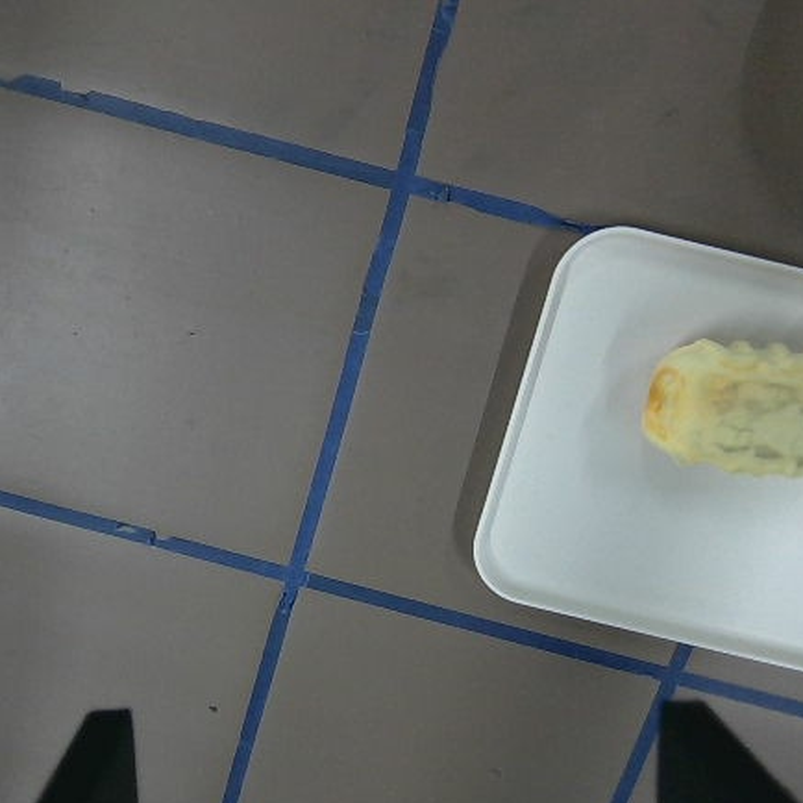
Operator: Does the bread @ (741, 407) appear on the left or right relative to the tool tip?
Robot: Hmm, right.
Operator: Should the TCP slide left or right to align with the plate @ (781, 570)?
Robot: Right, as far as I can tell.
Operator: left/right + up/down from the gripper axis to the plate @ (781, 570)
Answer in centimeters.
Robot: The gripper should go 24.8 centimeters to the right and 7.0 centimeters down.
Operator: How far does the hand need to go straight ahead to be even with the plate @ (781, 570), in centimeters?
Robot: 33.0 centimeters from the fingertips.
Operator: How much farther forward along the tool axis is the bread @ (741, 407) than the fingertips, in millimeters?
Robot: Close to 278 millimeters.
